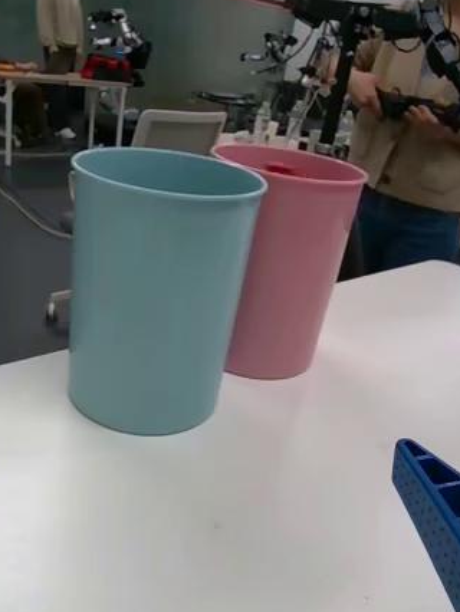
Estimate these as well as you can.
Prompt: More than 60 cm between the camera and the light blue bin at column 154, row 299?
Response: No.

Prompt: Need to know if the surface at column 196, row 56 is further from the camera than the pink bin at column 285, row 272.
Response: Yes.

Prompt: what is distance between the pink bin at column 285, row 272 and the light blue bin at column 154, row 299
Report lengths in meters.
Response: Around 0.167 m.

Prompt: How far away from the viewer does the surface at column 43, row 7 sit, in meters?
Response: Around 4.032 m.

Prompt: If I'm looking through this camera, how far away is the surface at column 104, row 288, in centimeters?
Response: Around 41.2 cm.

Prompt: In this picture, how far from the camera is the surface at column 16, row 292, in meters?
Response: Around 2.414 m.

